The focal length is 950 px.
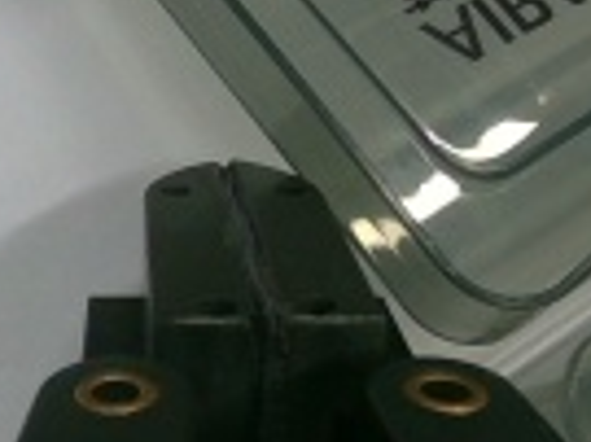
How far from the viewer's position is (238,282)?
8.7cm

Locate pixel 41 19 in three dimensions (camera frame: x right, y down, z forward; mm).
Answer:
(-32, -25, 116)

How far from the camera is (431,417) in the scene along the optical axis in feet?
0.250

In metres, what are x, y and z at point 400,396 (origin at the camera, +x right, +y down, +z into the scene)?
(0.008, 0.014, 0.078)

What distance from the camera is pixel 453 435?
0.074 meters

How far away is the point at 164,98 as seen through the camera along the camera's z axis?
0.118m

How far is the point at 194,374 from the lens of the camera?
0.268 ft

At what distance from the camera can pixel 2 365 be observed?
0.336 ft

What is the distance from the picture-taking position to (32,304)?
0.106m

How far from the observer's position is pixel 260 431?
83mm

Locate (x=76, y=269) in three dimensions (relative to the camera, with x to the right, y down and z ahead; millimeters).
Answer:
(-26, 6, 108)

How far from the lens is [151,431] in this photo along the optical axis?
71 millimetres
